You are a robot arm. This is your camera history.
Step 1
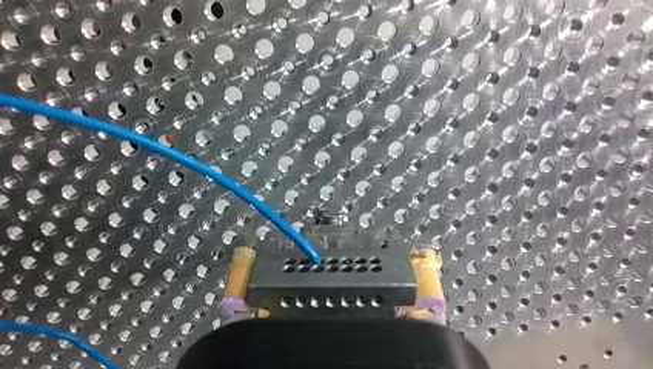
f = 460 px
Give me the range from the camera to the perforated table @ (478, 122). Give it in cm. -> 23.7 cm from the camera.
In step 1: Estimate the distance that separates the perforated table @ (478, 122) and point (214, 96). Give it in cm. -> Around 13.3 cm.
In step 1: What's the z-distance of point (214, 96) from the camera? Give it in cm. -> 23.0 cm or so.
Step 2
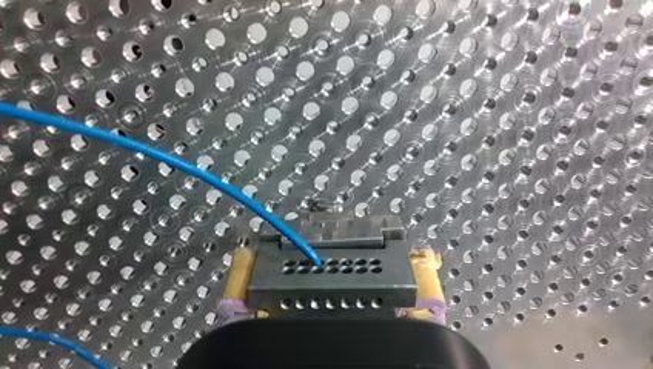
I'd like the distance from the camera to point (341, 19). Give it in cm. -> Around 21.4 cm.
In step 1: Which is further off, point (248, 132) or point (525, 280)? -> Farther: point (525, 280)
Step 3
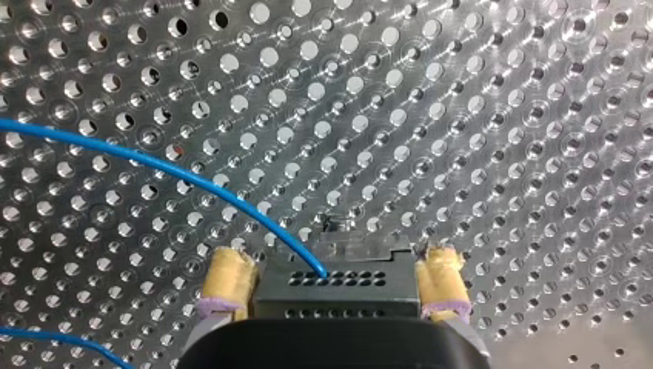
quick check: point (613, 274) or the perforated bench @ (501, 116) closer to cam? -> The nearer one is the perforated bench @ (501, 116).
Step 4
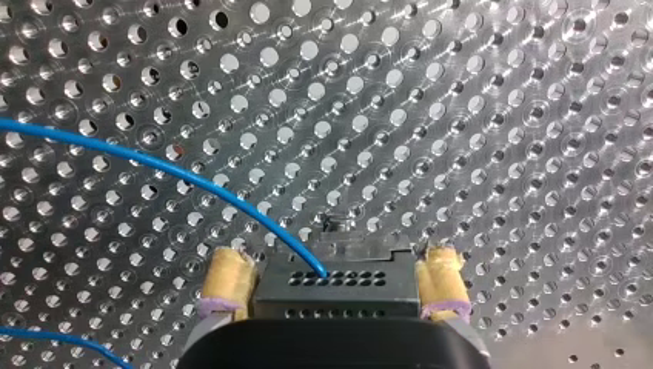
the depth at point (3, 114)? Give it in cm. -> I'd say 23.3 cm.
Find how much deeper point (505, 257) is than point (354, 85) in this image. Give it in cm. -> The gap is 4.1 cm.
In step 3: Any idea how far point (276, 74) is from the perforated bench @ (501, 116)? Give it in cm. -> 11.5 cm
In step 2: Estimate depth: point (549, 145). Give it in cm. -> Its depth is about 24.4 cm.
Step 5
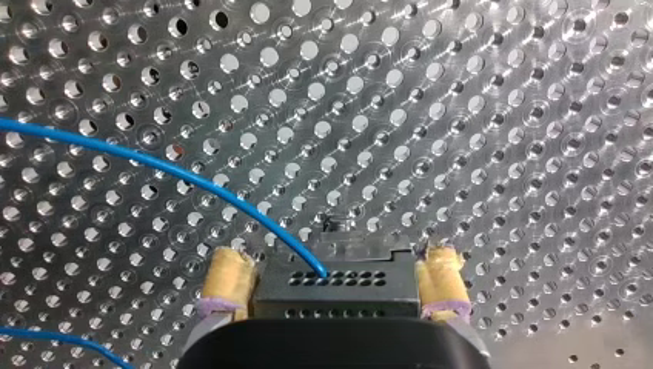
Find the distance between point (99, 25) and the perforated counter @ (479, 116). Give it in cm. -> 18.9 cm or so.
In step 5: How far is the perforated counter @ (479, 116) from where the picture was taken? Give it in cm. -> About 23.6 cm from the camera.
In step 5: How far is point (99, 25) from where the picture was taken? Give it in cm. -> 21.7 cm from the camera.
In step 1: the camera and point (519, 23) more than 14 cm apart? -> yes
